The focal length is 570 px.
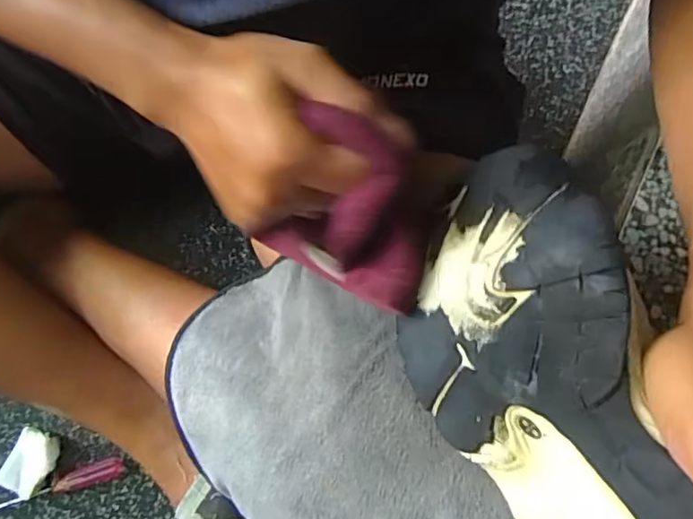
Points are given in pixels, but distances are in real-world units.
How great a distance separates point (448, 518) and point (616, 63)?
20.56 inches

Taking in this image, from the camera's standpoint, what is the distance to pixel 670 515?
0.191 m

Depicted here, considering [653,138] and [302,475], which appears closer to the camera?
[302,475]

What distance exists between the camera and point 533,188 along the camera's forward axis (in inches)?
9.72

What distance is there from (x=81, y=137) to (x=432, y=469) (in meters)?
0.334

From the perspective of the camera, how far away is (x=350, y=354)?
288 mm

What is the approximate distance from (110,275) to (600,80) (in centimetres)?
52.3

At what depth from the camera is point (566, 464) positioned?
0.702 ft

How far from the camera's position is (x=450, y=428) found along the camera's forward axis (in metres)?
0.246

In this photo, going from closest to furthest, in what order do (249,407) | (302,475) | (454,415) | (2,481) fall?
(454,415) → (302,475) → (249,407) → (2,481)

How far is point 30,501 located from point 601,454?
46.0 cm

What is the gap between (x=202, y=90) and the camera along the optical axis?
0.279m

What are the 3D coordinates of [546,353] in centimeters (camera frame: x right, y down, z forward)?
(7.4, 3.5, 22.2)

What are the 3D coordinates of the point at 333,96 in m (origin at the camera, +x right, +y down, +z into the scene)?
(-0.007, -0.075, 0.261)

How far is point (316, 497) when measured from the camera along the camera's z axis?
272 millimetres

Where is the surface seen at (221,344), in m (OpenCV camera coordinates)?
(-0.079, 0.054, 0.350)

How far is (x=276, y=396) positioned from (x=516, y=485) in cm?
13.3

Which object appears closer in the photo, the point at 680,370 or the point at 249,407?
the point at 680,370

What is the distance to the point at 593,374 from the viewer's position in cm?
21.0

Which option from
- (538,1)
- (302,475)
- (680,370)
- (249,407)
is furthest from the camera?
(538,1)

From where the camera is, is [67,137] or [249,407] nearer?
[249,407]

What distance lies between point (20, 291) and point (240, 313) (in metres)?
0.181

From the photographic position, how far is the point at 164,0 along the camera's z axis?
1.006 ft
